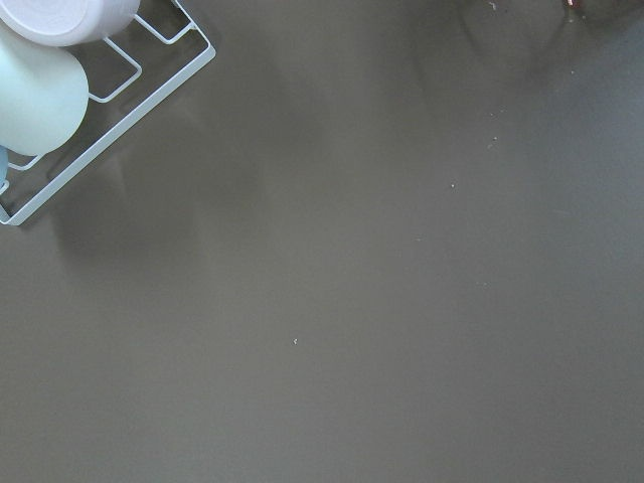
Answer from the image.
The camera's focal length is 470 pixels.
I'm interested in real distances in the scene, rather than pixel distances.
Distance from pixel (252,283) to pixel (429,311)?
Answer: 14.1 cm
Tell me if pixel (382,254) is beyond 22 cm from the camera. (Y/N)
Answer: Y
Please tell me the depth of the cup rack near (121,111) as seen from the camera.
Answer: 39.4 cm
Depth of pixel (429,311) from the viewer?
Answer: 36.0 cm
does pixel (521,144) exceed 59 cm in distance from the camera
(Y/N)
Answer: N
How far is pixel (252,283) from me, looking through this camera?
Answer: 37.6 cm
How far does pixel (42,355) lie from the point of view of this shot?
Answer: 39.1 cm
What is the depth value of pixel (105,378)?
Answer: 38.4 cm
